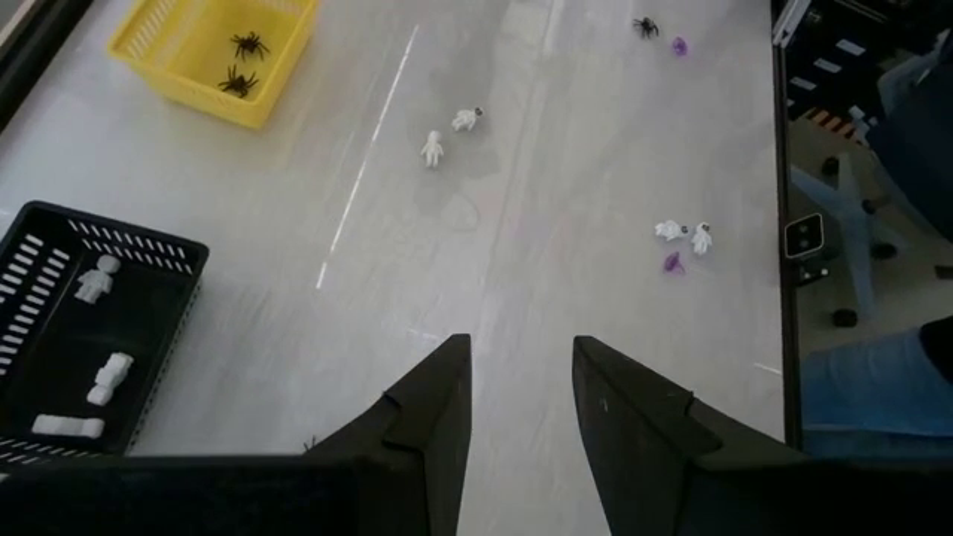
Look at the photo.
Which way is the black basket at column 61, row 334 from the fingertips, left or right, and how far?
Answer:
29.9 centimeters to the left
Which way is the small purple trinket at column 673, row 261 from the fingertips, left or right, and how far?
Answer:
18.5 centimeters to the right
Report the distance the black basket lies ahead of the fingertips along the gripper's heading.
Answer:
19.6 centimeters
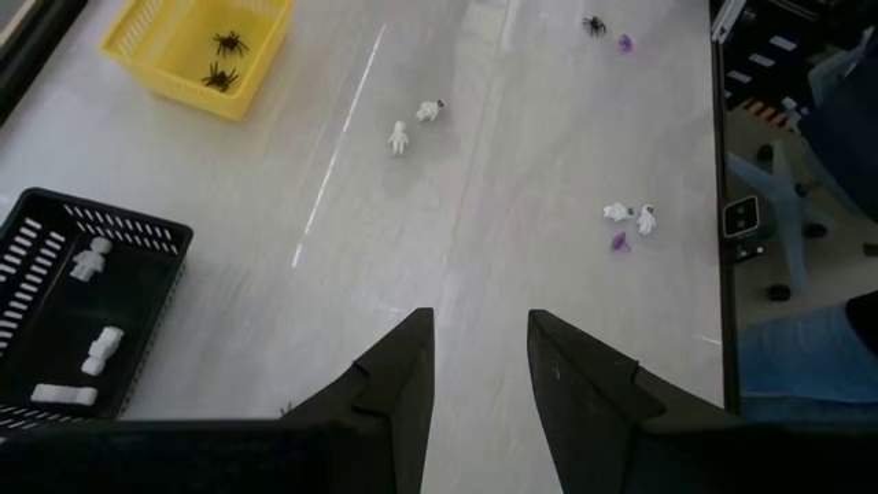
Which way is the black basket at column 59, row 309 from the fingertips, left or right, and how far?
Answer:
29.8 centimeters to the left
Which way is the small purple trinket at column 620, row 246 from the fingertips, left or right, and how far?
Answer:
18.4 centimeters to the right
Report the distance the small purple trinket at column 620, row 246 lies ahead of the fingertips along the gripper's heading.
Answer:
36.5 centimeters
